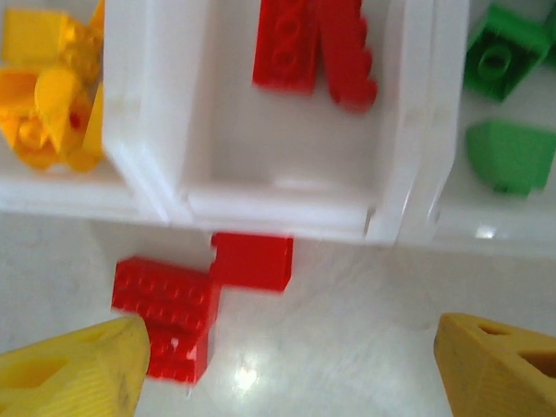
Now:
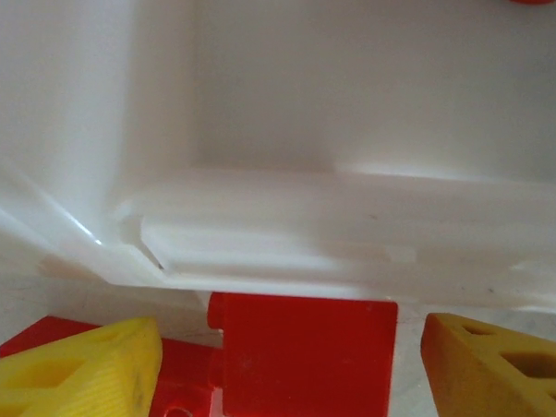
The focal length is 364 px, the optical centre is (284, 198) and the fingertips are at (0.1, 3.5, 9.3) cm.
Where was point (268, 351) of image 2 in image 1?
[235, 258]
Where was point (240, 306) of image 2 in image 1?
[223, 237]
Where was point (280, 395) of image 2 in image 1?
[240, 279]
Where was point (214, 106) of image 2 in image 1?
[220, 152]
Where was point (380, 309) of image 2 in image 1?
[282, 241]
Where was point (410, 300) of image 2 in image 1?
[299, 236]
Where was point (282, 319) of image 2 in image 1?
[240, 244]
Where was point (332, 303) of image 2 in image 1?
[265, 238]
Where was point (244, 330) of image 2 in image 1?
[225, 248]
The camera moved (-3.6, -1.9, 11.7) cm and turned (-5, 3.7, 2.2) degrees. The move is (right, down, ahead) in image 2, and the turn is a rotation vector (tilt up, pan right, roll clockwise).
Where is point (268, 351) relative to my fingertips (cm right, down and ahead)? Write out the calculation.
Same point in image 1: (235, 258)
Lens distortion: small
Without the rotation = (235, 258) rotated by (5, -3.7, -2.2) degrees = (213, 228)
Parallax in y = 228 − 351 = -123 px
Pixels from centre = 228 − 198 = 30 px
Depth = (focal length × move down − pixels from centre × move ahead) / parallax = (364 × (-1.9) − 30 × 11.7) / (-123) = (-691.6 − 351) / (-123) = -1042.6 / (-123) = 8.5 cm
Right of the camera = (x − centre x) × depth / focal length = (268 − 284) × 8.5 / 364 = -0.4 cm
Down from the camera = (y − centre y) × depth / focal length = (351 − 198) × 8.5 / 364 = 3.6 cm
From the fingertips = (right, down, depth) − fingertips = (-0.4, 3.6, 8.5) − (0.1, 3.5, 9.3) = (-0.5, 0.1, -0.8) cm
Between the fingers? yes
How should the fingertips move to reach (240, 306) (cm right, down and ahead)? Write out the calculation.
Same point in image 1: (223, 237)
Lens distortion: small
Without the rotation = (223, 237) rotated by (5, -3.7, -2.2) degrees = (200, 208)
Parallax in y = 208 − 306 = -98 px
Pixels from centre = 208 − 198 = 10 px
Depth = (focal length × move down − pixels from centre × move ahead) / parallax = (364 × (-1.9) − 10 × 11.7) / (-98) = (-691.6 − 117) / (-98) = -808.6 / (-98) = 8.3 cm
Right of the camera = (x − centre x) × depth / focal length = (240 − 284) × 8.3 / 364 = -1.0 cm
Down from the camera = (y − centre y) × depth / focal length = (306 − 198) × 8.3 / 364 = 2.5 cm
From the fingertips = (right, down, depth) − fingertips = (-1.0, 2.5, 8.3) − (0.1, 3.5, 9.3) = (-1.1, -1.0, -1.0) cm
Between the fingers? maybe
